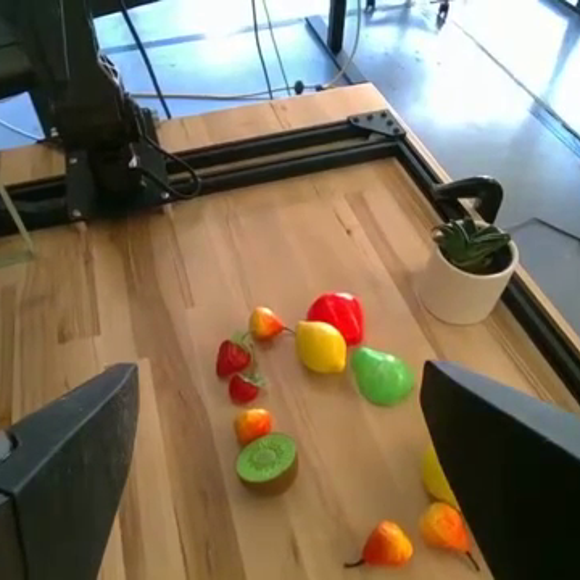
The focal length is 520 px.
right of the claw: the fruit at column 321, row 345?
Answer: yes
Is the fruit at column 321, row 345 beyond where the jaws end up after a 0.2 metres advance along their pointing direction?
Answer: yes
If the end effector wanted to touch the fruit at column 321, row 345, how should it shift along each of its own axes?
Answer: 0.062 metres to the right, 0.157 metres down and 0.328 metres forward
